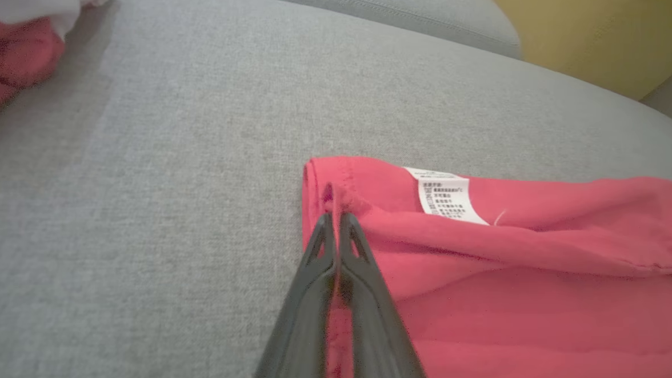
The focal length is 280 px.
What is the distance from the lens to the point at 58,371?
82 millimetres

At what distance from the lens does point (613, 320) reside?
0.137 m

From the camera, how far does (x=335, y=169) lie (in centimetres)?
13.0

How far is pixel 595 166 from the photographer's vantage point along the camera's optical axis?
0.228m

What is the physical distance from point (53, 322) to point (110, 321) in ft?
0.059

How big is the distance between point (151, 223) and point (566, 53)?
74.5 centimetres

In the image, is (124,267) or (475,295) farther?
(475,295)

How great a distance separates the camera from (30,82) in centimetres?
13.1

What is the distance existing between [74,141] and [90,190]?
3.0 cm

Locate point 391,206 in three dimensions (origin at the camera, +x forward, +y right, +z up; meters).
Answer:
(0.130, 0.026, -0.008)

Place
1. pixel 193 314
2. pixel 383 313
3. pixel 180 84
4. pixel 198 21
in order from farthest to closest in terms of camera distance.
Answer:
1. pixel 198 21
2. pixel 180 84
3. pixel 193 314
4. pixel 383 313

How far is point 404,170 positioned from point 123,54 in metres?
0.182

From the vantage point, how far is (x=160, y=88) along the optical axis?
15.7cm

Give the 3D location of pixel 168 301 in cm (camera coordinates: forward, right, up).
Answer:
(10.0, -6.2, -4.2)

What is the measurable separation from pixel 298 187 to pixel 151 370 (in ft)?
0.299

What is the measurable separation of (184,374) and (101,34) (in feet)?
0.683

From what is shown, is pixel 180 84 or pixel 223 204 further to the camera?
pixel 180 84

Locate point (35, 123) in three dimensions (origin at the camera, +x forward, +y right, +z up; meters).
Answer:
(0.126, -0.142, 0.031)

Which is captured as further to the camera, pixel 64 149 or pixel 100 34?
pixel 100 34

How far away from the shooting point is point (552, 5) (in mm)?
556

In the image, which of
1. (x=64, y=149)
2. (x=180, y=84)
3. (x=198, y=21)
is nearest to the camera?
(x=64, y=149)

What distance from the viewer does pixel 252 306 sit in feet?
0.348

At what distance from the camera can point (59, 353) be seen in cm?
8.4
